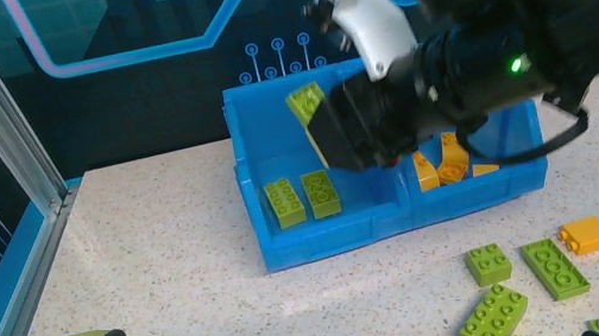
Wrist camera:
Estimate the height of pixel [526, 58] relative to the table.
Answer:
about 257 mm
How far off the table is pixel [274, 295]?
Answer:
about 0 mm
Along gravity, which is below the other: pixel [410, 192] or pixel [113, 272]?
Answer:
pixel [113, 272]
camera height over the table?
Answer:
about 359 mm
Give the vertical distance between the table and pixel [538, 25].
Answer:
about 270 mm
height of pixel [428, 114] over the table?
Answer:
about 210 mm
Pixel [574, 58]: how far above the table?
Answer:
about 261 mm
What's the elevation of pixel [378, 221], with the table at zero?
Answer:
about 47 mm
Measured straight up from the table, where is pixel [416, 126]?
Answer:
about 198 mm
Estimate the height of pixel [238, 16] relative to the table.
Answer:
about 171 mm
